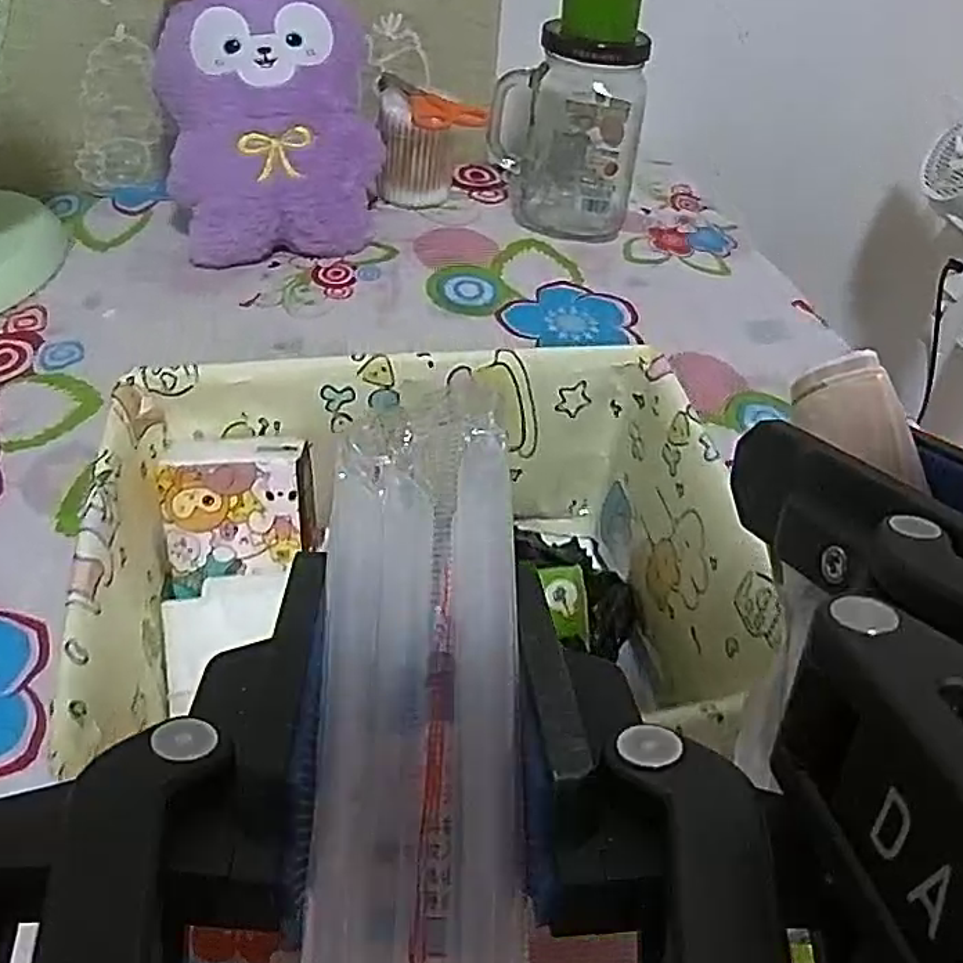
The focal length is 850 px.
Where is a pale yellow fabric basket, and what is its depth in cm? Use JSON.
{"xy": [122, 501], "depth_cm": 24.9}
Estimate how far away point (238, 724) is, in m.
0.081
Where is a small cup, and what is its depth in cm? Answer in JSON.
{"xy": [419, 148], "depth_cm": 57.6}
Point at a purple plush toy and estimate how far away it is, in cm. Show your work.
Position in the image: (267, 100)
Endpoints: (165, 112), (364, 90)
Size in pixels = √((364 − 165)² + (112 − 90)²) = 200 px
Physical size ≈ 12.9 cm
Distance from the camera = focal length × physical size ÷ size in pixels = 850 × 12.9 ÷ 200 = 54.8 cm
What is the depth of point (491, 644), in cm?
9.4
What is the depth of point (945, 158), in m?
0.650
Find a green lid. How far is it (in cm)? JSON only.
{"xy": [605, 0], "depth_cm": 48.5}
